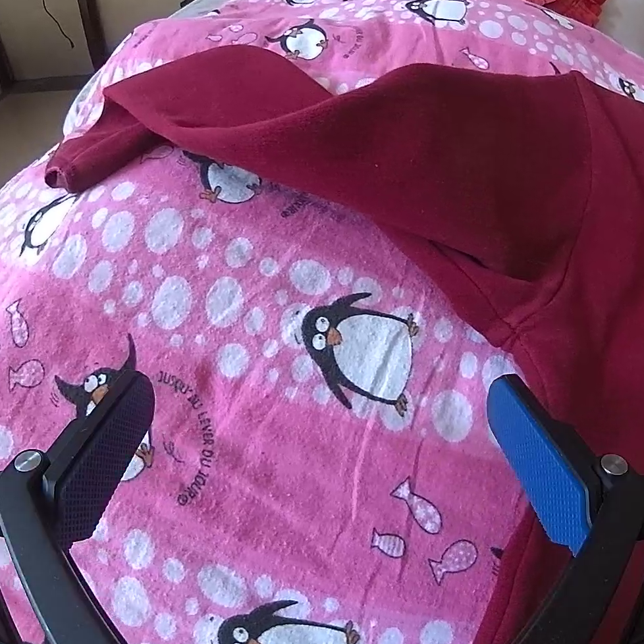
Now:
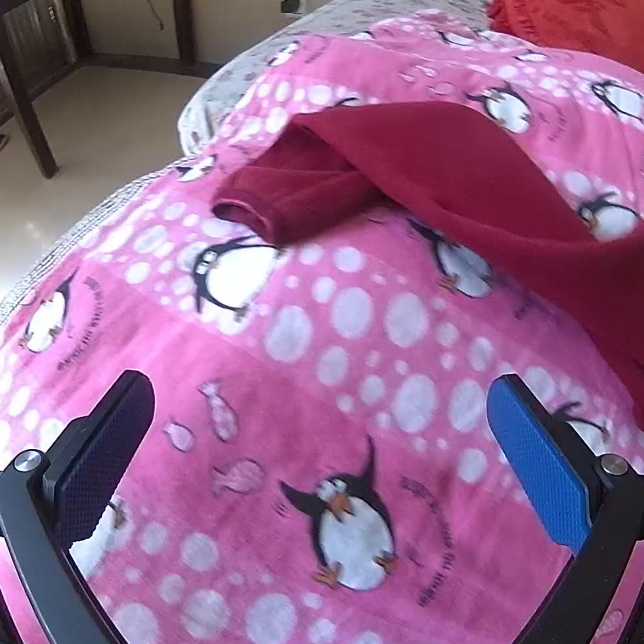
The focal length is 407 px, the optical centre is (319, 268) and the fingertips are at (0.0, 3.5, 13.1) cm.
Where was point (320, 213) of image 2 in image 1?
[102, 159]
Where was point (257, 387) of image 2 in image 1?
[44, 301]
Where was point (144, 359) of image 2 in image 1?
out of view
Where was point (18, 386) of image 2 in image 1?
out of view
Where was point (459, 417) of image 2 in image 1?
[218, 313]
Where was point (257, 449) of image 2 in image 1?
[40, 351]
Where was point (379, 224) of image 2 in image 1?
[156, 159]
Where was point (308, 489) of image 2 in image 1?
[77, 382]
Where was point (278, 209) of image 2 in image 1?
[73, 163]
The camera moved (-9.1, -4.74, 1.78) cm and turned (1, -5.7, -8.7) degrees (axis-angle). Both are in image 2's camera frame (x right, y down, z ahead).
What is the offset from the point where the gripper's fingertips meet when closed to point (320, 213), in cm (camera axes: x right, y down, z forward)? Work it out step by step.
Match in image 1: (102, 159)
Lens distortion: too large to triangulate
Depth ~ 19.6 cm
Right of the camera = (x - centre x) * depth / focal length = (320 - 319) * 19.6 / 407 = 0.0 cm
Down from the camera = (y - centre y) * depth / focal length = (213 - 268) * 19.6 / 407 = -2.6 cm
From the fingertips = (right, down, depth) - fingertips = (0.0, -2.6, 19.6) - (0.0, 3.5, 13.1) = (0.0, -6.1, 6.5) cm
If I closed now, would that point be between the fingertips? no
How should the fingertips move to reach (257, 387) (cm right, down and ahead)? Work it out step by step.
Match in image 1: (44, 301)
Lens distortion: too large to triangulate
Depth ~ 15.6 cm
Right of the camera ~ -2.5 cm
Down from the camera ~ 4.7 cm
From the fingertips = (right, down, depth) - fingertips = (-2.5, 4.7, 15.6) - (0.0, 3.5, 13.1) = (-2.5, 1.2, 2.5) cm
If I closed now, would that point be between the fingertips? no
